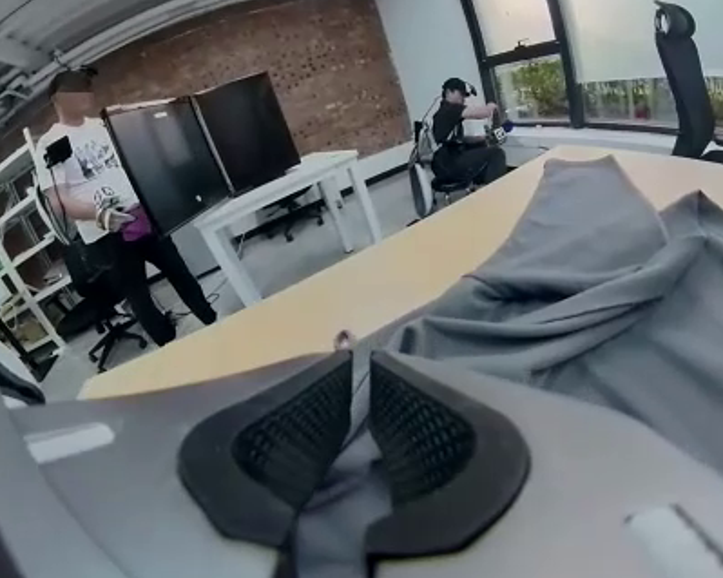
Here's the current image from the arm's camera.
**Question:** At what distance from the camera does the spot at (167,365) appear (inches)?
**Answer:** Close to 12.2 inches.

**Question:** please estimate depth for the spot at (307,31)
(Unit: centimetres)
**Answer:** About 203.9 centimetres from the camera.

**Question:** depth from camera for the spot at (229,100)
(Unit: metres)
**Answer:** 0.884 metres or so.

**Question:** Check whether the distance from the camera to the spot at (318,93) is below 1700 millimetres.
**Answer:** no

